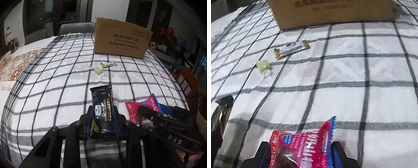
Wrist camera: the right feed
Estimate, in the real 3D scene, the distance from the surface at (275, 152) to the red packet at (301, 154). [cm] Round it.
approx. 2 cm
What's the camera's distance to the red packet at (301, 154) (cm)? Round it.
approx. 10 cm
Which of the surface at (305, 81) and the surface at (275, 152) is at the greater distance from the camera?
the surface at (305, 81)
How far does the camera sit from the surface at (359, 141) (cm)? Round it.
approx. 13 cm
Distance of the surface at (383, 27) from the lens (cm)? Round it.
approx. 25 cm
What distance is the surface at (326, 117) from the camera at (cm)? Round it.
approx. 16 cm
